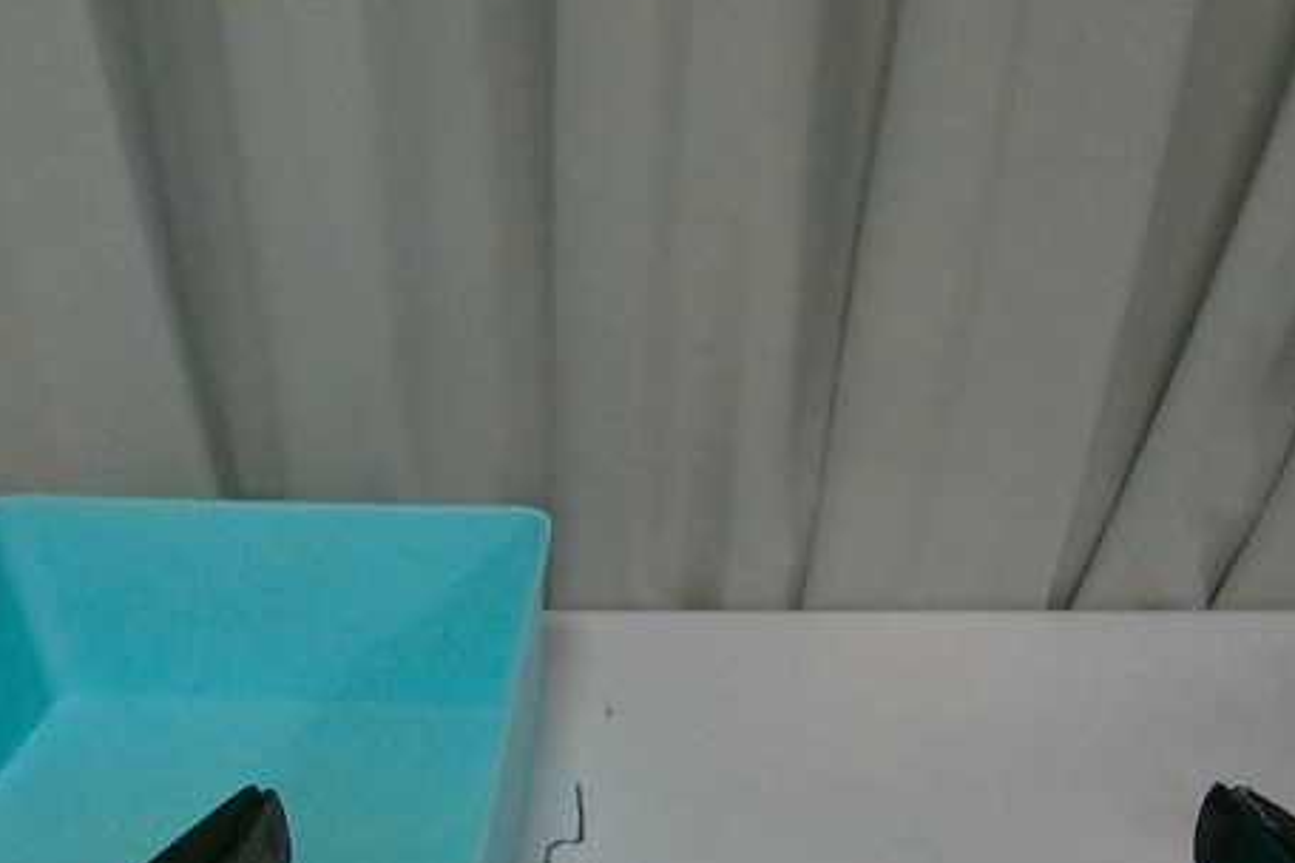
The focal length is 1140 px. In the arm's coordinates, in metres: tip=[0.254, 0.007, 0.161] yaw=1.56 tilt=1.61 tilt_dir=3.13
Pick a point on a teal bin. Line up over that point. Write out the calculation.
Teal bin: pixel (61, 801)
Going straight down, the gripper lands: below the image
Offset right in the image: about -0.234 m
Offset up in the image: about 0.286 m
Image right, in the arm's axes = (cos(yaw), sin(yaw)) = (cos(1.56), sin(1.56)) = (0.011, 1.000)
Image up, in the arm's axes = (-sin(yaw), cos(yaw)) = (-1.000, 0.011)
Move = offset right * image right + offset up * image up = -0.234 * (0.011, 1.000) + 0.286 * (-1.000, 0.011) = (-0.289, -0.231) m
New position = tip + move = (0.254, 0.007) + (-0.289, -0.231) = (-0.035, -0.224) m
Length of the move = sqrt((-0.289)^2 + (-0.231)^2) = 0.370 m
Lined up before the move (within 0.02 m)? 0.370 >= 0.02, so no
